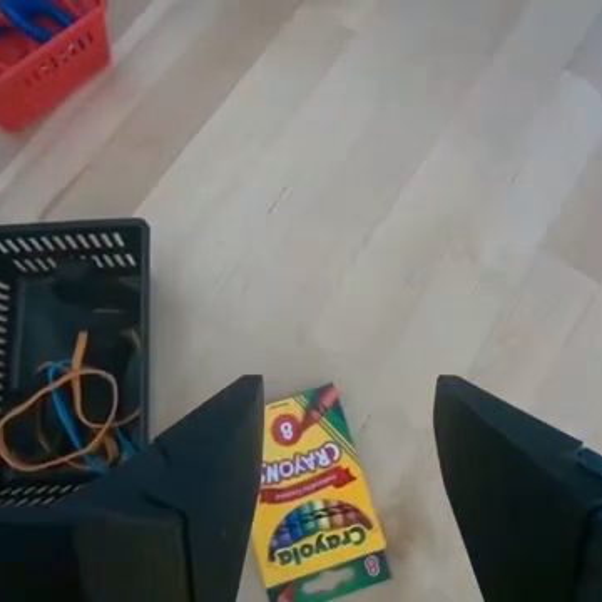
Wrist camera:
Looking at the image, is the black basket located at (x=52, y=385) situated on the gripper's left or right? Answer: left
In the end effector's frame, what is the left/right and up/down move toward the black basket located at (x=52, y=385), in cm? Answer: left 15.2 cm, down 9.3 cm
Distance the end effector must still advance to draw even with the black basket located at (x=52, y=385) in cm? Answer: 17.9 cm
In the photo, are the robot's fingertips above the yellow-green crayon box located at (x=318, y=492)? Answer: yes
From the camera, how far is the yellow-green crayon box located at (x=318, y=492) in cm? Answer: 30.8 cm
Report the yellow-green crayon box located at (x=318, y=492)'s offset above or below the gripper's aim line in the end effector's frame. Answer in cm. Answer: down 14.9 cm
